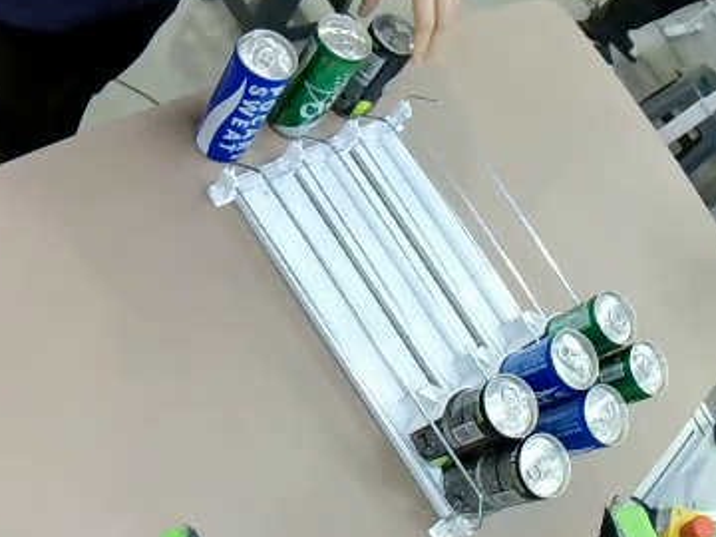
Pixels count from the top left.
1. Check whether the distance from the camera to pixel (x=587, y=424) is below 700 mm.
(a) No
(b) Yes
(b) Yes
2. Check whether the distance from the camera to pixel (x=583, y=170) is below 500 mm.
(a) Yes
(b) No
(b) No
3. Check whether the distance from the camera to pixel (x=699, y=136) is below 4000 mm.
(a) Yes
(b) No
(a) Yes
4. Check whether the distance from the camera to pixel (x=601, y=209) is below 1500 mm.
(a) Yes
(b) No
(a) Yes
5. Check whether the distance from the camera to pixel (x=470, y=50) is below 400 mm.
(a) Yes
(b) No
(b) No
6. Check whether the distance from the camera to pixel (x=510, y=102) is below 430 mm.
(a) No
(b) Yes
(a) No
